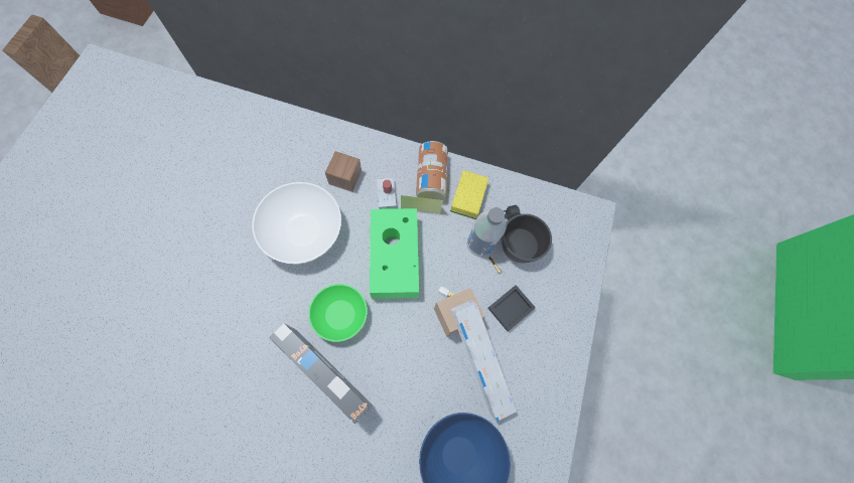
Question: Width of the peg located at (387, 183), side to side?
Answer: 19 mm.

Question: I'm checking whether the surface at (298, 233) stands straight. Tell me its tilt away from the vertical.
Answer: 90°.

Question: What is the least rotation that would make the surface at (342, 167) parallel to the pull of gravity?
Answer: 90°.

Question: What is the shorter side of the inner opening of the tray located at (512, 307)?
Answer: 48 mm.

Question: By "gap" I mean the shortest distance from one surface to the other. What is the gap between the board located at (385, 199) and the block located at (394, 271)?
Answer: 20 mm.

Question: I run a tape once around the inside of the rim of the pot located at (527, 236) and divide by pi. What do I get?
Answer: 95 mm.

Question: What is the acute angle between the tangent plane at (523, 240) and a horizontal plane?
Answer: 0°.

